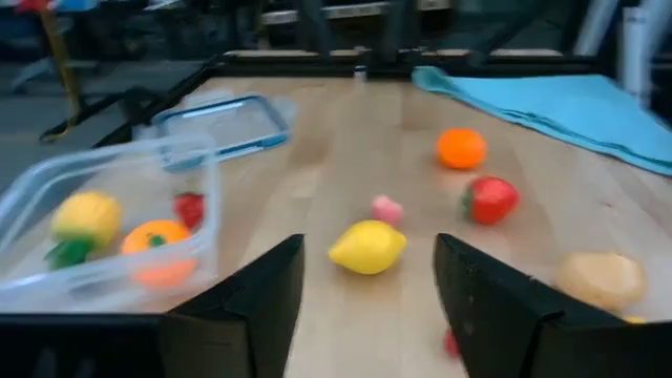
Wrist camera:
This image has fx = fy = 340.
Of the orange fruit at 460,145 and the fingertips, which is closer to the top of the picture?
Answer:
The orange fruit at 460,145 is closer to the top edge than the fingertips.
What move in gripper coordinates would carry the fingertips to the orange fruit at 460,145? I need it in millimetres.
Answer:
Move the gripper 126 millimetres right, 26 millimetres down and 285 millimetres forward.
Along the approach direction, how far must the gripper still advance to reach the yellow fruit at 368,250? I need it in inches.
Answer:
5.4 inches ahead.
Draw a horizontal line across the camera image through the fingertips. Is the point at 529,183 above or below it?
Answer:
In the camera image, the point at 529,183 is above the fingertips.
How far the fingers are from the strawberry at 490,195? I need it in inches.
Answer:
Around 9.1 inches, I'd say.
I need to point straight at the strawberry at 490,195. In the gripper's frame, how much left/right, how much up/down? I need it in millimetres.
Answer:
To line the gripper up with the strawberry at 490,195 in its own frame, it should move 125 millimetres right and 51 millimetres down.
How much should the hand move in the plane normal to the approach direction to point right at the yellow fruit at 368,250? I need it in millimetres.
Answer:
The alignment correction needed for the yellow fruit at 368,250 in the end effector's frame is 12 millimetres right and 77 millimetres down.
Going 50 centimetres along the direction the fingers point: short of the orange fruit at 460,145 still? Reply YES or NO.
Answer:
NO
